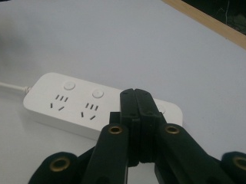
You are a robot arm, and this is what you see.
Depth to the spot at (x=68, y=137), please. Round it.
22 cm

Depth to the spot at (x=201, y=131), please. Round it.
24 cm

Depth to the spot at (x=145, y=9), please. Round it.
45 cm

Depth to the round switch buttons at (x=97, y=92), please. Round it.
23 cm

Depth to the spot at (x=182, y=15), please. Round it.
45 cm

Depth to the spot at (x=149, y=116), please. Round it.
7 cm

